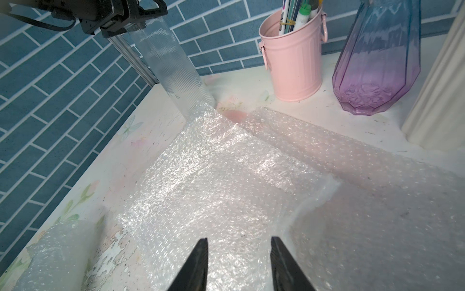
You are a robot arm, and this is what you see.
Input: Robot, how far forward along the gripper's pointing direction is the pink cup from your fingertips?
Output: 0.219 m
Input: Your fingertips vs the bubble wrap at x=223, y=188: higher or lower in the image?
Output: lower
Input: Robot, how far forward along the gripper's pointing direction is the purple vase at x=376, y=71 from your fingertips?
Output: 0.154 m
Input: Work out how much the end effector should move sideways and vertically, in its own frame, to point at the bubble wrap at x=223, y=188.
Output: left 0.019 m and down 0.083 m
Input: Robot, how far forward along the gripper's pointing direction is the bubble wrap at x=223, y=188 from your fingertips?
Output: 0.150 m
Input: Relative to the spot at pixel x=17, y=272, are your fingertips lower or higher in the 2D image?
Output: higher
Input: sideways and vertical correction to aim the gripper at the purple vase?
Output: right 0.169 m and up 0.080 m
